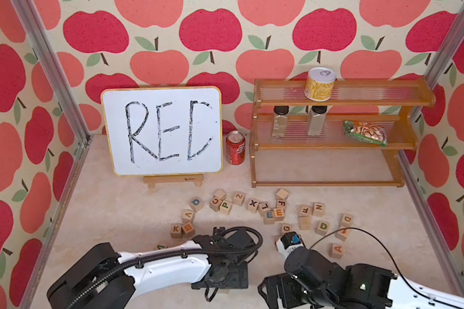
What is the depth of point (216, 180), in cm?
109.5
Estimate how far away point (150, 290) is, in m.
0.512
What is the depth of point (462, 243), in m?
0.937
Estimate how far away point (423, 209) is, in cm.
107.0
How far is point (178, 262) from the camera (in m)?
0.552
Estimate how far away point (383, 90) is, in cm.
113.2
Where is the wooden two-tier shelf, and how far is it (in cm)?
(357, 137), 96.5 cm
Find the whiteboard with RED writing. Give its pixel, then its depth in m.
(155, 131), 0.992 m
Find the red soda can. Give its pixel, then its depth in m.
(235, 142), 1.066 m
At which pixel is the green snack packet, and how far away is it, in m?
(373, 133), 0.952 m
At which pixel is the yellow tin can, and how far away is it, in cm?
(318, 89), 88.3 cm
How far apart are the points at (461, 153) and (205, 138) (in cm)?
74.1
